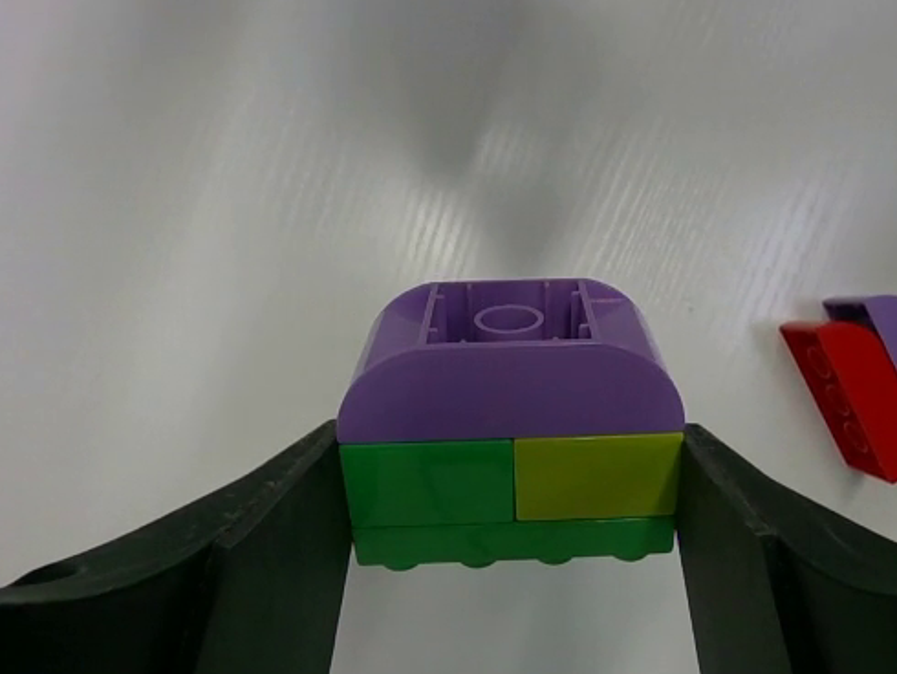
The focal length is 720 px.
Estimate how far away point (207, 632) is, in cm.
8.0
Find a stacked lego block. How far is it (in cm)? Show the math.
Position in the image: (506, 391)
Edge pixels: (337, 430), (683, 415)
Apparent size = √((683 − 337)² + (430 − 415)²) = 346 px
True size ≈ 6.2 cm
Depth = focal length × true size / apparent size = 720 × 6.2 / 346 = 12.9 cm
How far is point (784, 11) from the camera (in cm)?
27.1
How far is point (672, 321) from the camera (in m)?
0.273
